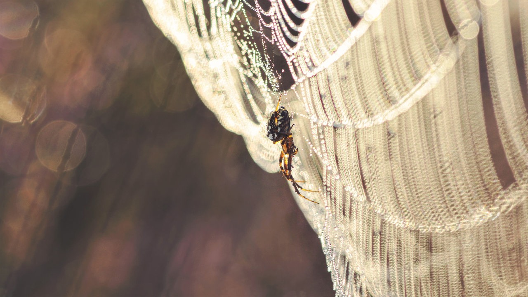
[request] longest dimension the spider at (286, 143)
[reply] 0.7 in.
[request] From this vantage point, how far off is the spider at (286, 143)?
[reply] 3.3 in.
